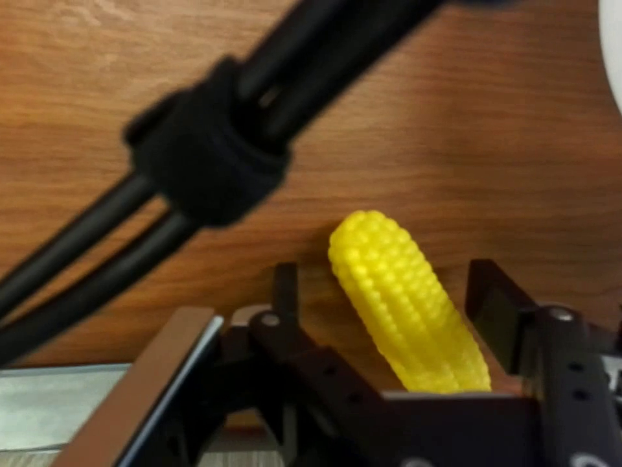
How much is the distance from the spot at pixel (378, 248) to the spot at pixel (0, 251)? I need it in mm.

117

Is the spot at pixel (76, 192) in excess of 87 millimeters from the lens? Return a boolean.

True

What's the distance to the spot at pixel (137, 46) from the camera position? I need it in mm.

147

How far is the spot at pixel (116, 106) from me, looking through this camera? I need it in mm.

148

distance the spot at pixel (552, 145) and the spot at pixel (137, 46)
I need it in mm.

147

